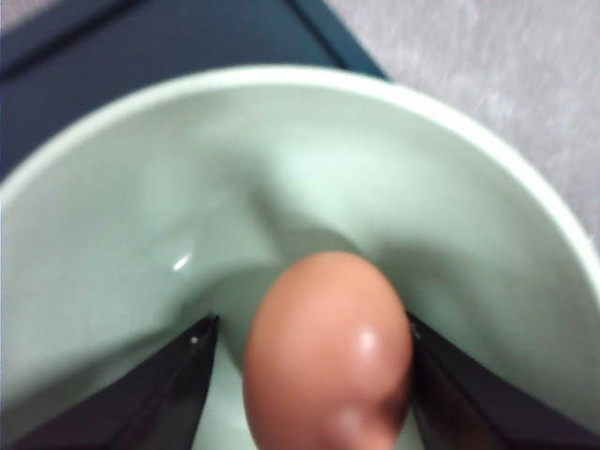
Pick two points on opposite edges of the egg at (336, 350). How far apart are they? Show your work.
True size ≈ 4.1 cm
Opposite edges: (246, 350), (412, 350)
Apparent size = 412 - 246 = 166 px
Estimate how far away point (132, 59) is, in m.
0.15
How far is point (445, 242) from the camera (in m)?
0.12
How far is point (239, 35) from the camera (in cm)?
15.5
